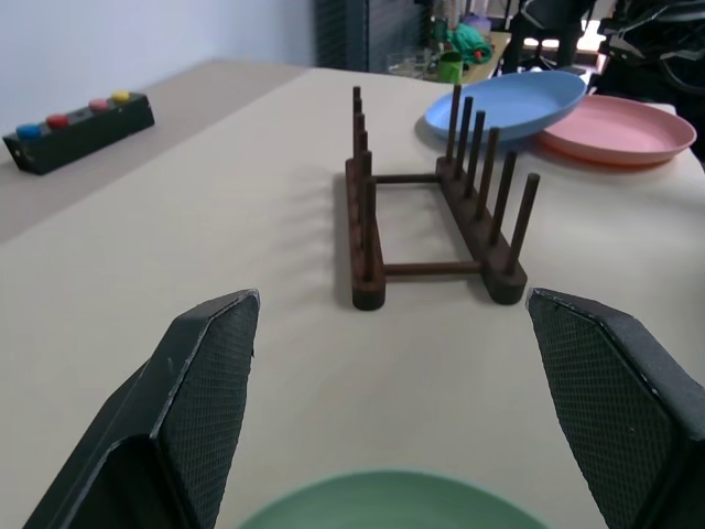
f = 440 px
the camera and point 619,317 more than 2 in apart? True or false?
true
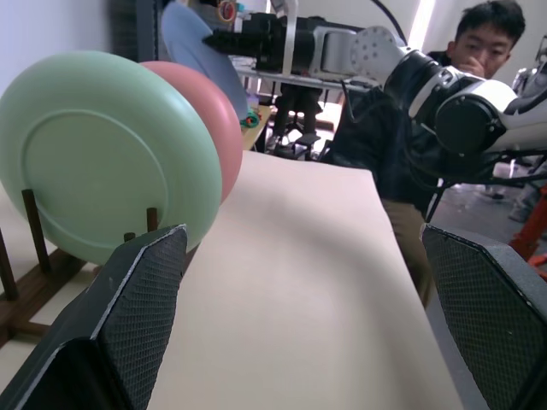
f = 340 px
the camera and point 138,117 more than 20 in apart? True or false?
false
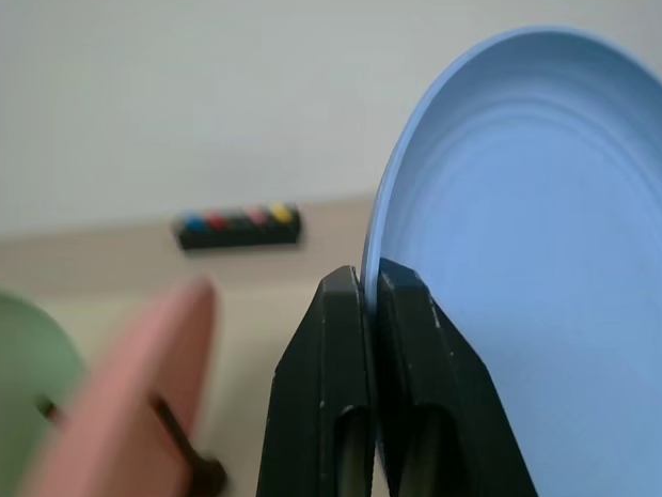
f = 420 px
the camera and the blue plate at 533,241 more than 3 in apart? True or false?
true
